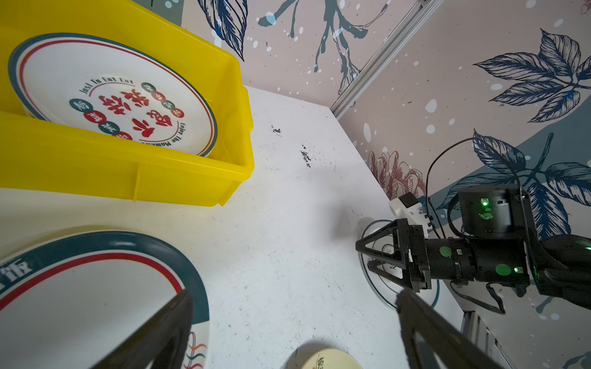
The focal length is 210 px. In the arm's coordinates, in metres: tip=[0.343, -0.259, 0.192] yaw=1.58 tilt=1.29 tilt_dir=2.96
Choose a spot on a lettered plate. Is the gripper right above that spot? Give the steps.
Lettered plate: at (80, 288)
Where the gripper would land: (193, 350)
Gap right in the image ≈ -0.103 m
Gap up in the image ≈ 0.034 m
Image right, in the arm's axes = (cos(yaw), sin(yaw)) = (cos(1.58), sin(1.58)) = (-0.009, 1.000)
Image up, in the arm's axes = (-sin(yaw), cos(yaw)) = (-1.000, -0.009)
Move = gap right × image right + gap up × image up = -0.103 × (-0.009, 1.000) + 0.034 × (-1.000, -0.009) = (-0.033, -0.103) m
New position = tip + move = (0.343, -0.259) + (-0.033, -0.103) = (0.310, -0.362) m
Length of the move = √((-0.033)² + (-0.103)²) = 0.108 m
Lined up (within 0.02 m)? 0.108 ≥ 0.02, so no
